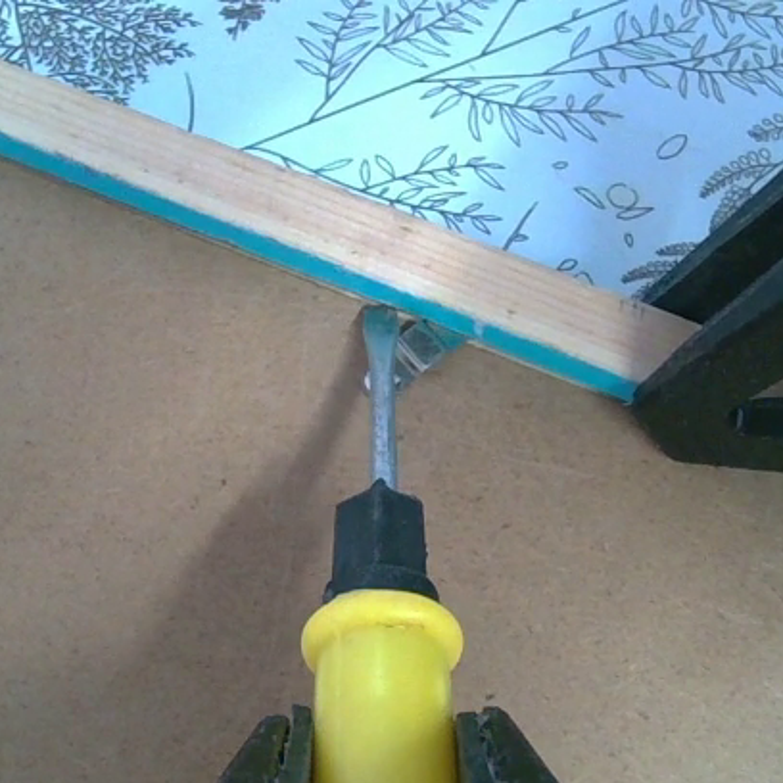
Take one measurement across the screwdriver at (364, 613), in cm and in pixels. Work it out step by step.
True size ≈ 1.6 cm
Opposite edges: (313, 614), (449, 613)
Apparent size = √((449 - 313)² + (614 - 613)²) = 136 px
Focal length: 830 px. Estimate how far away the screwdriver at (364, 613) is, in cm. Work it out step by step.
Distance = focal length · true size / apparent size = 830 · 1.6 / 136 = 9.8 cm
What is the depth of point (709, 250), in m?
0.131
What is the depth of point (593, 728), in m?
0.131
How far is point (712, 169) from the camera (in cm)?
16.9
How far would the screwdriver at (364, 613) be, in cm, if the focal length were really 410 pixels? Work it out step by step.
Distance = focal length · true size / apparent size = 410 · 1.6 / 136 = 4.8 cm
